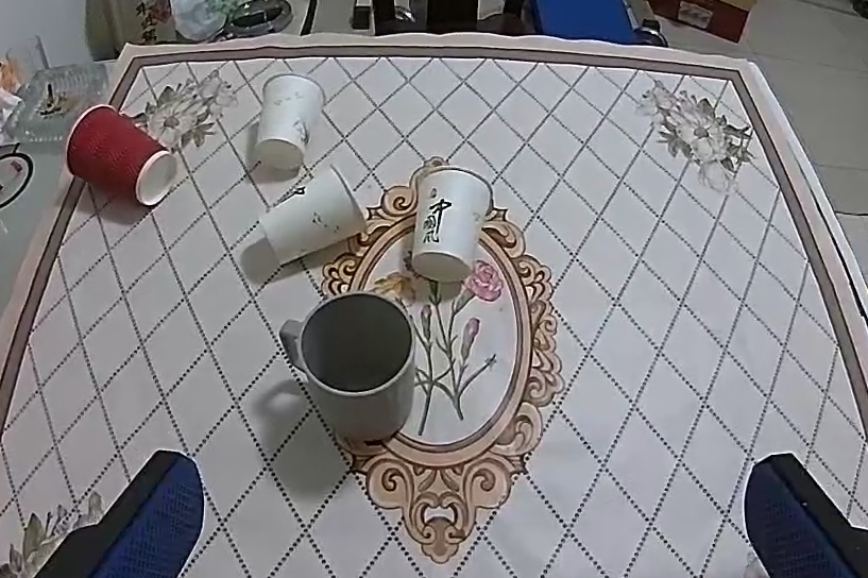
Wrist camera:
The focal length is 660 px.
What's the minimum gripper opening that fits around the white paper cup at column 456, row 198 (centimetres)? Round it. It measures about 6 cm.
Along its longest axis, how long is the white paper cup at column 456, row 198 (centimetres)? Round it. 11 cm or so.
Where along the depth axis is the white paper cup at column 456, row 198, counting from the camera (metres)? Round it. Roughly 0.58 m from the viewpoint.
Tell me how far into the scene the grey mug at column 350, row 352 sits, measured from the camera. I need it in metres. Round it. Around 0.49 m.
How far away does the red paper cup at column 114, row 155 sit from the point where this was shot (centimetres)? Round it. It's about 59 cm away.
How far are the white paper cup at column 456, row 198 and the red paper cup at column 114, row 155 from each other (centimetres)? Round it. About 36 cm.
